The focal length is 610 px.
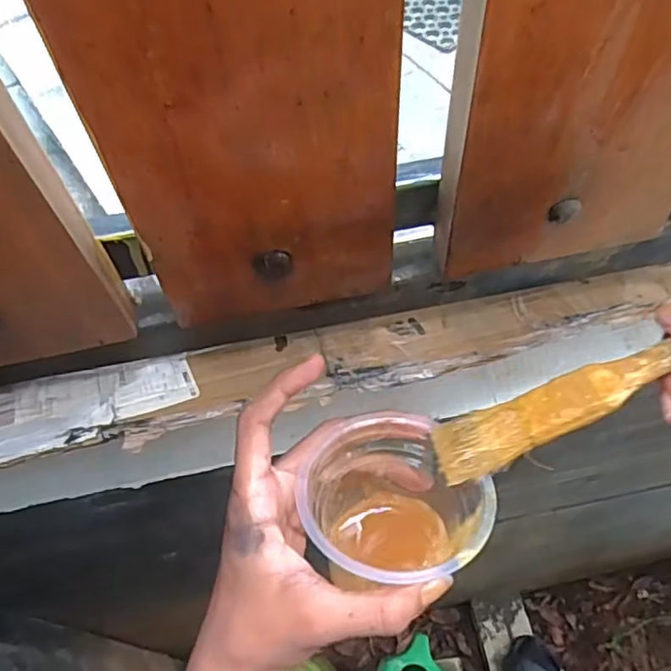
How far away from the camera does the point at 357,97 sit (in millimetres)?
264

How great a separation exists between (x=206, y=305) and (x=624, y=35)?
0.254m

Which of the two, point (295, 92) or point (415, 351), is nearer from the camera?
point (295, 92)

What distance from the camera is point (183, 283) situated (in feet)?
1.128

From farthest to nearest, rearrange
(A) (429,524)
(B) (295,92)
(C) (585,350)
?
(C) (585,350) → (A) (429,524) → (B) (295,92)

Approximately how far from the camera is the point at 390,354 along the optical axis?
402 millimetres

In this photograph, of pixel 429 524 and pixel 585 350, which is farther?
pixel 585 350

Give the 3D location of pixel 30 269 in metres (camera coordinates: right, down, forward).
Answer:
(-0.158, -0.034, 0.318)

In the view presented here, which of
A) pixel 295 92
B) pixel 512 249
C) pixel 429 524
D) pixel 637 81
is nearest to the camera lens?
pixel 295 92

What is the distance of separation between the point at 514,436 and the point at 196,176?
0.188 meters

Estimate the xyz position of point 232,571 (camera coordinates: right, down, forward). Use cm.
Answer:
(-4.8, 11.1, 28.8)

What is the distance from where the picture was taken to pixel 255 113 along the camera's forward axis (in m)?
0.259

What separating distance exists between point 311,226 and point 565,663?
1455 mm

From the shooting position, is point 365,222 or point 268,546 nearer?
point 268,546

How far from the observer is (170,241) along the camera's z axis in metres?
0.312

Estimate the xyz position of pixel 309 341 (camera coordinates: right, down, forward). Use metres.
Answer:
(-0.018, 0.004, 0.420)

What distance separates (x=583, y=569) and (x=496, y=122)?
4.075 feet

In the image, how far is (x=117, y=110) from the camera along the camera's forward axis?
0.247 metres

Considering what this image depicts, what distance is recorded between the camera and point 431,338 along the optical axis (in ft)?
1.363

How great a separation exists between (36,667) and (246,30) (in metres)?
0.722

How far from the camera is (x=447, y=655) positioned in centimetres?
141.2

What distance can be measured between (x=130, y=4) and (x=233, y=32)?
0.119 ft

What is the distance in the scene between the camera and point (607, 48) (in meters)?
0.266
